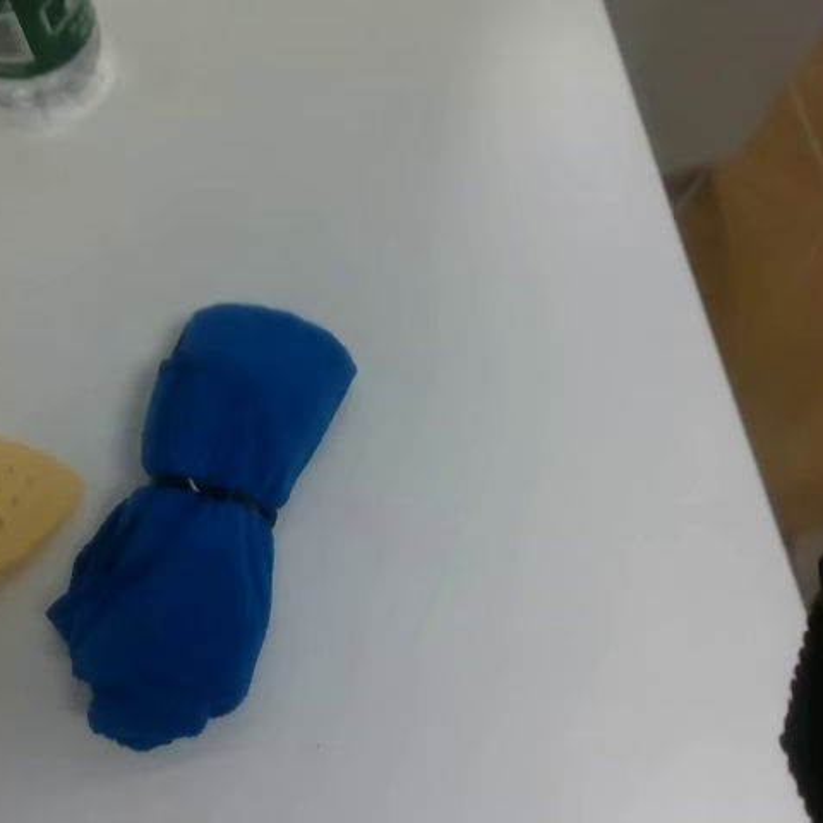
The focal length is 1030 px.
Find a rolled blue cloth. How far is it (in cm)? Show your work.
Pixel: (208, 513)
Edge pixels: (117, 742), (263, 308)
Size in the image = √((263 - 117)² + (742 - 308)²) = 458 px
Physical size ≈ 16.5 cm
Distance = focal length · physical size / size in the image = 1030 · 16.5 / 458 = 37.1 cm
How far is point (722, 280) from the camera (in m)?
1.269
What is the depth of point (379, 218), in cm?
46.2
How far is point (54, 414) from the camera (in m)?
0.432
